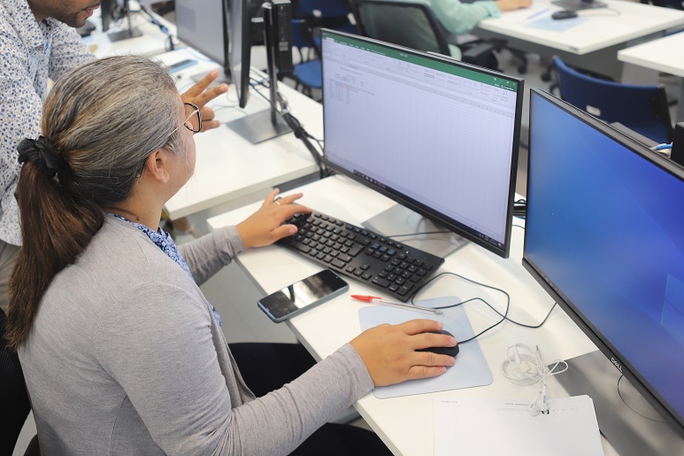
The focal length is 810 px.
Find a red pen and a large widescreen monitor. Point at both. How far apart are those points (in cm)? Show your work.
Red pen: at (390, 303), depth: about 142.7 cm
Large widescreen monitor: at (424, 133), depth: about 148.2 cm
Difference across the image: about 30.6 cm
Depth difference = 148.2 - 142.7 = 5.5 cm
Straight-line distance = sqrt(difference across the image^2 + depth difference^2) = sqrt(30.6^2 + 5.5^2) = 31.1 cm
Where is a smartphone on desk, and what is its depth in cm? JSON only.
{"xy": [302, 296], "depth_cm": 146.5}
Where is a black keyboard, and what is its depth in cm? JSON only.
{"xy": [363, 255], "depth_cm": 153.8}
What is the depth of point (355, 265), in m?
1.517
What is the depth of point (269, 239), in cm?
161.4
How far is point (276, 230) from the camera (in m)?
1.619
